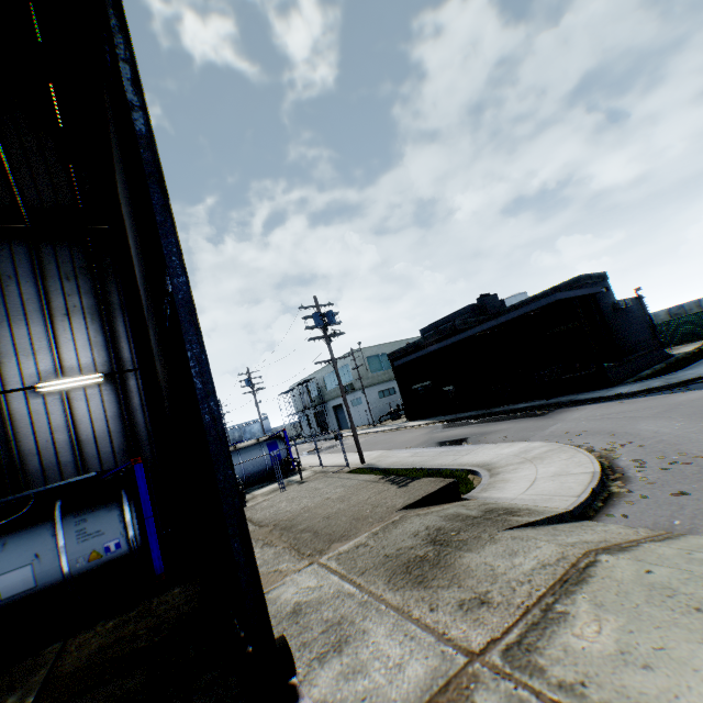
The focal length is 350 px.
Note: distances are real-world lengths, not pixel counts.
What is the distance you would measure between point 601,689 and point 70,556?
33.4 ft

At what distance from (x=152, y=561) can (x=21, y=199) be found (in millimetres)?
11001

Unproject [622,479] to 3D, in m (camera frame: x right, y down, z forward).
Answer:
(6.28, 2.97, 8.16)

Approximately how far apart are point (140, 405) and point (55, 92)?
363 inches

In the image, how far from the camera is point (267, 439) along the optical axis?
82.4 ft

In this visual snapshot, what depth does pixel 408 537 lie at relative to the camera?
6.78 m

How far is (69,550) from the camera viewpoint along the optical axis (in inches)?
319

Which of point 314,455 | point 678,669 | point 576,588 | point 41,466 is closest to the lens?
point 678,669

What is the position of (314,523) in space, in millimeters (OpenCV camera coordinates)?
(-991, 4631, 9469)

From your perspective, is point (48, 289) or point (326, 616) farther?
point (48, 289)

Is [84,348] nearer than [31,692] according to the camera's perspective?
No

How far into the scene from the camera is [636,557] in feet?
14.1

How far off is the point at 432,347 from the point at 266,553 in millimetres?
22806

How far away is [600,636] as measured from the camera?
3309 mm

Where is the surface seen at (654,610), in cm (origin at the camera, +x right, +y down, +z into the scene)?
(295, 252, 342)

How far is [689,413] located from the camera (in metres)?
11.5

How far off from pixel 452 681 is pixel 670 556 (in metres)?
3.21

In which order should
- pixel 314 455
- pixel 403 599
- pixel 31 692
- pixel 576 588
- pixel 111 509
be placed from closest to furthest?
pixel 576 588 < pixel 403 599 < pixel 31 692 < pixel 111 509 < pixel 314 455

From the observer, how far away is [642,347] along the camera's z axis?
25125 millimetres

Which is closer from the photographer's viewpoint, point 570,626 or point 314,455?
point 570,626

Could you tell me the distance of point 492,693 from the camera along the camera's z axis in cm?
306

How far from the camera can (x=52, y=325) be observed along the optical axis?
11.2 metres

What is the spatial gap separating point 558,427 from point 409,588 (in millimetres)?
12690
